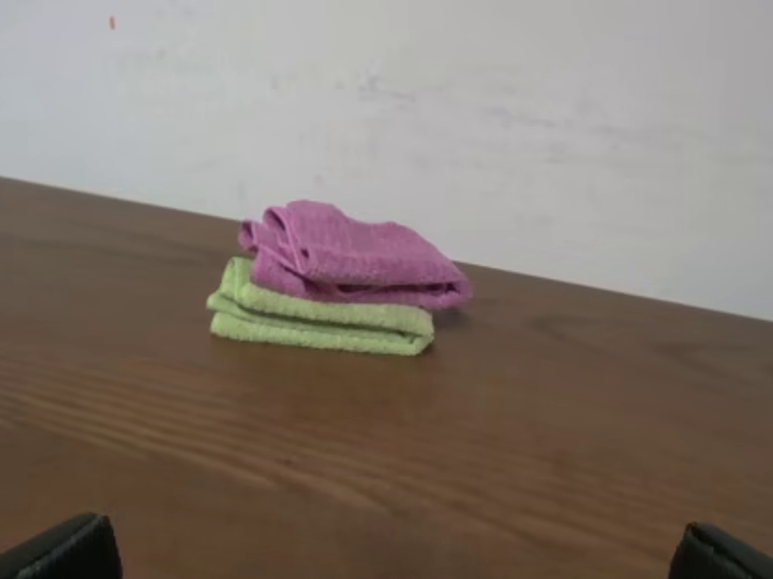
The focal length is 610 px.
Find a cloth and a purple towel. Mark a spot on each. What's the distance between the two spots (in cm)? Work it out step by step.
Cloth: at (263, 315), depth ~ 43.6 cm
Purple towel: at (334, 259), depth ~ 42.0 cm
Gap in the image plane ~ 6.5 cm
Depth gap = 43.6 - 42.0 = 1.6 cm
Total distance = sqrt(gap in the image plane**2 + depth gap**2) = sqrt(6.5**2 + 1.6**2) = 6.7 cm
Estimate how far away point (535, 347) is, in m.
0.496
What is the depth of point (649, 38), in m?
0.534
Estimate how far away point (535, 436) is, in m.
0.395
